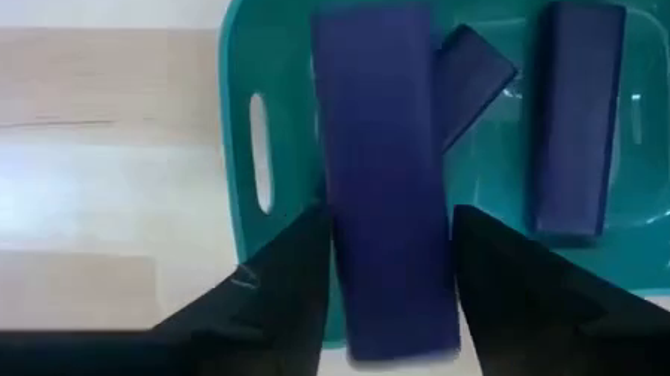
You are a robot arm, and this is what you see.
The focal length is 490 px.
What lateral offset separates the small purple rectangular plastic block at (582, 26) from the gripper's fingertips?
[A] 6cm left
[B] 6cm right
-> [B] 6cm right
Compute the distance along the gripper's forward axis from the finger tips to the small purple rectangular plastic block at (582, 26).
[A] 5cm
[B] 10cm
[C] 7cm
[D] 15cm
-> [C] 7cm
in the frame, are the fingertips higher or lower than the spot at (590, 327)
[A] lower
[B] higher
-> [B] higher
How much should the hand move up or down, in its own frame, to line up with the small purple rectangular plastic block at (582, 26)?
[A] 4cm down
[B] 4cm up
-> [B] 4cm up
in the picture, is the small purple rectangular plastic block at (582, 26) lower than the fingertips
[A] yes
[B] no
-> [B] no
